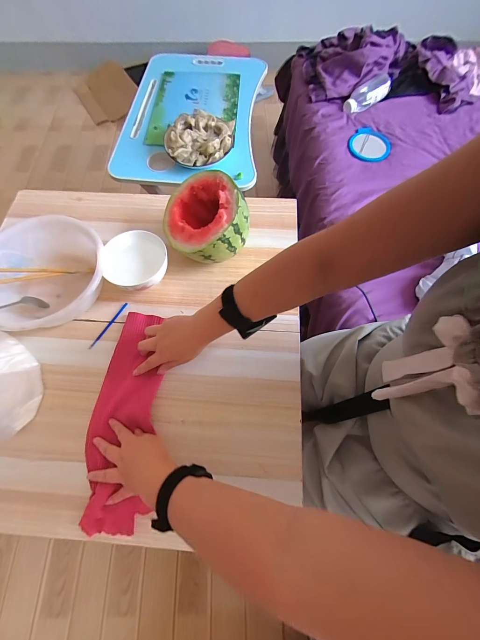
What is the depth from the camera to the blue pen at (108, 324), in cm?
54.0
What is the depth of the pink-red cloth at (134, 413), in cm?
46.8
